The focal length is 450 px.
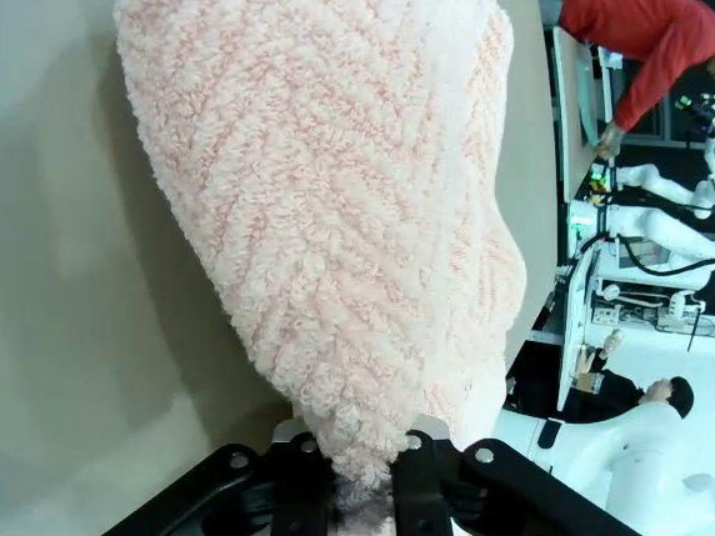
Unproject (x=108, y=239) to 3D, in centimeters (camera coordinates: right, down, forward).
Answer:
(-7.5, -0.9, 12.2)

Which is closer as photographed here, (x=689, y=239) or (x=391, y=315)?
(x=391, y=315)

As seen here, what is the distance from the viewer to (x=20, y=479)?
3.82 inches

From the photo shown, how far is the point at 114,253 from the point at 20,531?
96 millimetres

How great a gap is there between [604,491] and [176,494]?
2.153 feet

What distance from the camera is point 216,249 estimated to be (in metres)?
0.11

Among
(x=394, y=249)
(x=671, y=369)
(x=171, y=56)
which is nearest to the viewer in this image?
(x=171, y=56)

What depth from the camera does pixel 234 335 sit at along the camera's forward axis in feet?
0.55

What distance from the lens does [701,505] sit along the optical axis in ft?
1.48

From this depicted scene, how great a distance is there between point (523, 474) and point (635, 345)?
13.815ft

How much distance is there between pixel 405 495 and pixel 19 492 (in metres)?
0.11

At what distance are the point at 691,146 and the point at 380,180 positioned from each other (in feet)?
13.34

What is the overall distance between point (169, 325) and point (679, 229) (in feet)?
5.30

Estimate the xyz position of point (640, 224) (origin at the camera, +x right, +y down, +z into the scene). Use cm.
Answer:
(97.9, -15.2, 135.6)

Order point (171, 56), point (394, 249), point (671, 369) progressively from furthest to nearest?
point (671, 369)
point (394, 249)
point (171, 56)

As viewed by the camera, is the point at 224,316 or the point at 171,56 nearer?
the point at 171,56

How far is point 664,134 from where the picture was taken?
305.9 centimetres

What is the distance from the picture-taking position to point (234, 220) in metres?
0.10

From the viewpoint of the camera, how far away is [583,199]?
1.70m

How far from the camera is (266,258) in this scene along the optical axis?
4.19 inches

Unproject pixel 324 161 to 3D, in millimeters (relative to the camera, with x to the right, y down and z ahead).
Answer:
(-8, -25, 105)

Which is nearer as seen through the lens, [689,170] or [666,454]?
[666,454]

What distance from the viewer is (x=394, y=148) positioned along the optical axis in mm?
109
